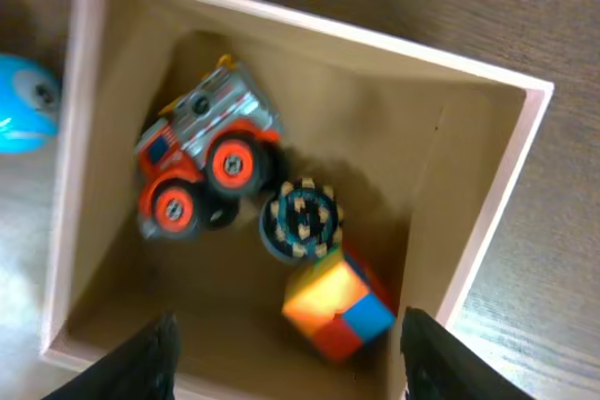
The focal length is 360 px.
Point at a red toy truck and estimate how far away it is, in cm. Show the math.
Position in the image: (203, 149)
Endpoints: (140, 214), (268, 102)
Apparent span = sqrt((268 - 140)**2 + (214 - 102)**2) = 170 px
Actual span ~ 9.7 cm
Depth = focal length * actual span / apparent span = 360 * 9.7 / 170 = 20.5 cm
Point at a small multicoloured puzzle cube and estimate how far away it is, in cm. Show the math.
Position in the image: (337, 309)
Endpoints: (306, 267), (368, 341)
Apparent span = sqrt((368 - 306)**2 + (341 - 267)**2) = 97 px
Actual span ~ 5.9 cm
Depth = focal length * actual span / apparent span = 360 * 5.9 / 97 = 21.9 cm
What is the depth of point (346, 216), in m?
0.257
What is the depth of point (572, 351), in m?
0.265
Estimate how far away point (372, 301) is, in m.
0.216
